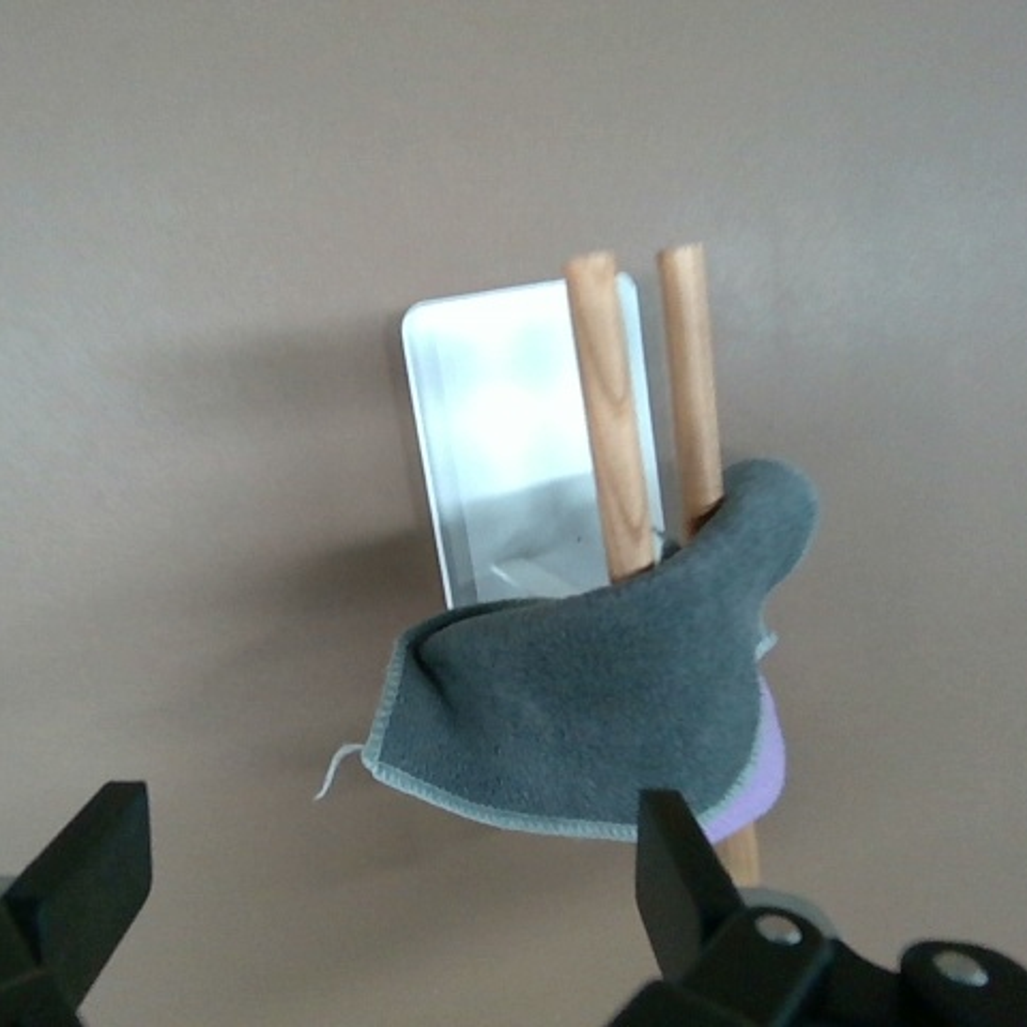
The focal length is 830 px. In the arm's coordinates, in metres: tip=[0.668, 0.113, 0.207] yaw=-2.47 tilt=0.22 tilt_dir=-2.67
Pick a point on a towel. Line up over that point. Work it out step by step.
Towel: at (591, 696)
Where the gripper would land: (325, 606)
Offset right in the picture ≈ 0.076 m
Offset up in the picture ≈ -0.008 m
Picture right, in the arm's axes = (cos(yaw), sin(yaw)) = (cos(-2.47), sin(-2.47)) = (-0.783, -0.622)
Picture up, in the arm's axes = (-sin(yaw), cos(yaw)) = (0.622, -0.783)
Move = offset right · picture right + offset up · picture up = 0.076 · (-0.783, -0.622) + (-0.008) · (0.622, -0.783) = (-0.064, -0.041) m
Goal = tip + move = (0.668, 0.113) + (-0.064, -0.041) = (0.604, 0.072) m
Length of the move = √((-0.064)² + (-0.041)²) = 0.076 m
Already lined up (within 0.02 m)? 0.076 ≥ 0.02, so no
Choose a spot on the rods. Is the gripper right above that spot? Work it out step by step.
Rods: at (608, 399)
Where the gripper would land: (325, 606)
Offset right in the picture ≈ 0.076 m
Offset up in the picture ≈ 0.086 m
Picture right, in the arm's axes = (cos(yaw), sin(yaw)) = (cos(-2.47), sin(-2.47)) = (-0.783, -0.622)
Picture up, in the arm's axes = (-sin(yaw), cos(yaw)) = (0.622, -0.783)
Move = offset right · picture right + offset up · picture up = 0.076 · (-0.783, -0.622) + 0.086 · (0.622, -0.783) = (-0.006, -0.115) m
Goal = tip + move = (0.668, 0.113) + (-0.006, -0.115) = (0.662, -0.002) m
Length of the move = √((-0.006)² + (-0.115)²) = 0.115 m
Lined up (within 0.02 m)? 0.115 ≥ 0.02, so no
